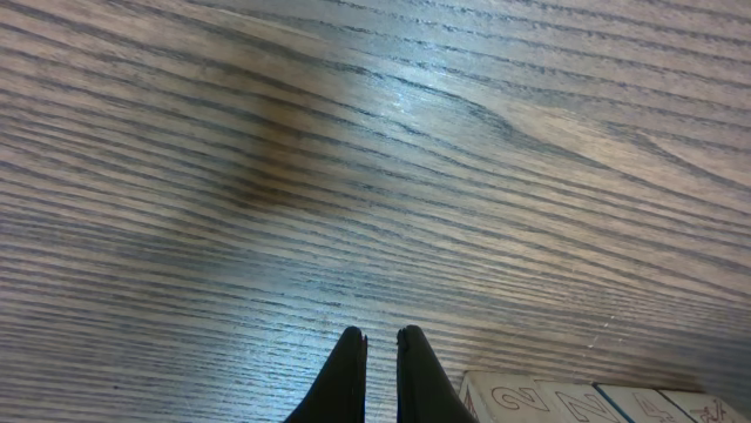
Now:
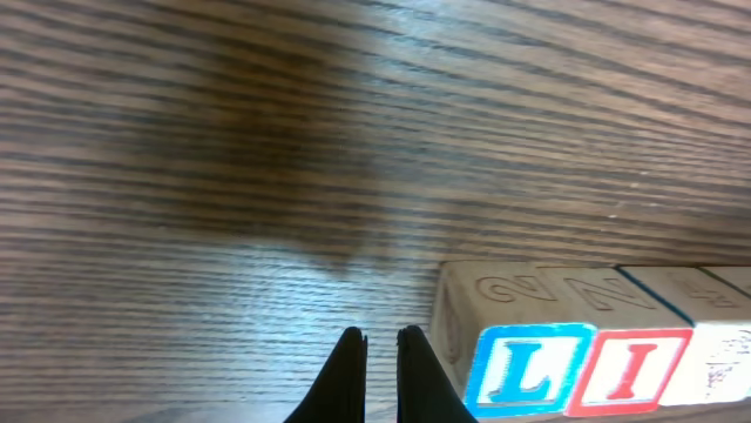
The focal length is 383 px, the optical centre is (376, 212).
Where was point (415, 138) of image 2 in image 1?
[456, 285]
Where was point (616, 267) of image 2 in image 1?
[594, 384]
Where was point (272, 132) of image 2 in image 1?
[362, 275]
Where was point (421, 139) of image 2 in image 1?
[459, 285]
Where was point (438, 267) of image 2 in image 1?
[462, 374]
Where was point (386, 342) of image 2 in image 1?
out of view
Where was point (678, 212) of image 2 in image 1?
[639, 346]
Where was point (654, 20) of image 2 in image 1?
[615, 221]
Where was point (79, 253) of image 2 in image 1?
[214, 345]
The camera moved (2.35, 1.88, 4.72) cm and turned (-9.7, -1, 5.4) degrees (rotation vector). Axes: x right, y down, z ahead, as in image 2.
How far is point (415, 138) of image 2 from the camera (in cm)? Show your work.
Same point in image 1: (456, 285)
Lens distortion: small
Corrected for the turn = (456, 285) rotated by (9.7, 1, -5.4) degrees = (465, 212)
Parallax in y = 212 - 138 = 74 px
Pixels from centre = 212 - 212 = 0 px
Depth = (focal length * move down - pixels from centre * move ahead) / parallax = (383 * 1.88 - 0 * 4.72) / 74 = (720.04 - 0) / 74 = 720.04 / 74 = 9.7 cm
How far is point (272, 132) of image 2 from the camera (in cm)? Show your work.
Same point in image 1: (362, 275)
Lens distortion: small
Corrected for the turn = (362, 275) rotated by (9.7, 1, -5.4) degrees = (372, 210)
Parallax in x = 372 - 272 = 100 px
Pixels from centre = 372 - 376 = -4 px
Depth = (focal length * move right - pixels from centre * move ahead) / parallax = (383 * 2.35 - (-4) * 4.72) / 100 = (900.05 - (-18.88)) / 100 = 918.93 / 100 = 9.2 cm
